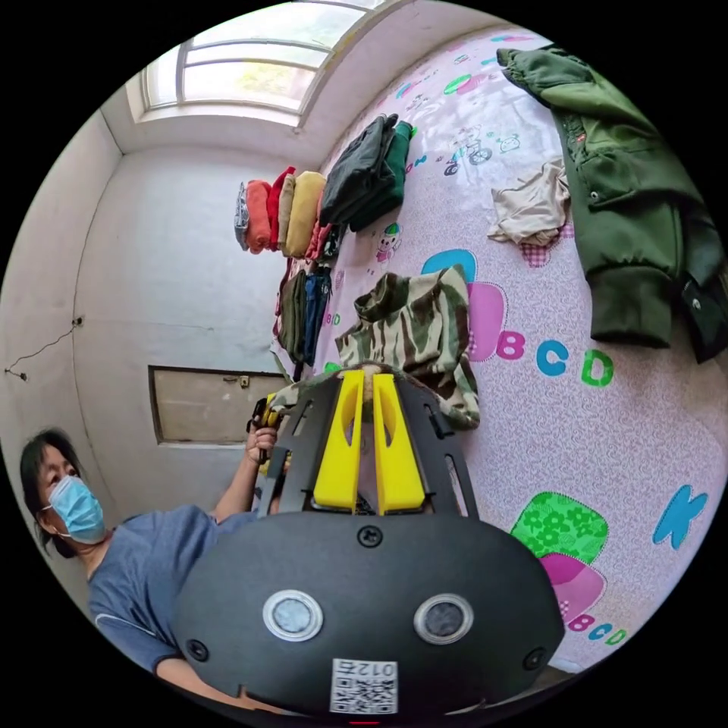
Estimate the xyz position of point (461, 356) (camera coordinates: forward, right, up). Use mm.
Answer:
(348, 164, 24)

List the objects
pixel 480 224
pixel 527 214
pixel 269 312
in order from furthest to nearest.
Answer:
pixel 269 312 > pixel 480 224 > pixel 527 214

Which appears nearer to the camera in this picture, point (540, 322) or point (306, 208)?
point (540, 322)

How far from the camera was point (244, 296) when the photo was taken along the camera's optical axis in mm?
2091

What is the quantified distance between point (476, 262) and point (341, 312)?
1.822ft

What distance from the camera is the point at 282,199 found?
0.790 m

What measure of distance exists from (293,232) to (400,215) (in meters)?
0.586

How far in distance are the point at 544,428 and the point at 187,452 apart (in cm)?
328.1

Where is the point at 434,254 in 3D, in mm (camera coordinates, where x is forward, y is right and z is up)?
(434, 156, 266)

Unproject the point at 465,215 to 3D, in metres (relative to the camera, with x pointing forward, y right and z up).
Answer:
(0.358, 0.211, 0.331)

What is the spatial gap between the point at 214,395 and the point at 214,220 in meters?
2.030

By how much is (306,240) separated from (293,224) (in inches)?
4.30

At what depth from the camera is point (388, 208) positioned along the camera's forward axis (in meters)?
0.583

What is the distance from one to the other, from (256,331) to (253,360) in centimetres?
35.7

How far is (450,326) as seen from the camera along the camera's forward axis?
0.362 metres

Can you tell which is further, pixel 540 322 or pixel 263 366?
pixel 263 366

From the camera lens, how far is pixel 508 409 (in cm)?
28.4

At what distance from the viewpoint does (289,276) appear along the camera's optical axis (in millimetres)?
2005

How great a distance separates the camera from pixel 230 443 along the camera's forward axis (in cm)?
243.6

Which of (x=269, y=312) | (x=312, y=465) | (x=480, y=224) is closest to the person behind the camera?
(x=312, y=465)

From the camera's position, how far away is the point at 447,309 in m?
0.368

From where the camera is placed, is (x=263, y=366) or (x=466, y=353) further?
(x=263, y=366)

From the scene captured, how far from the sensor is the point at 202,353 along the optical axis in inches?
78.24
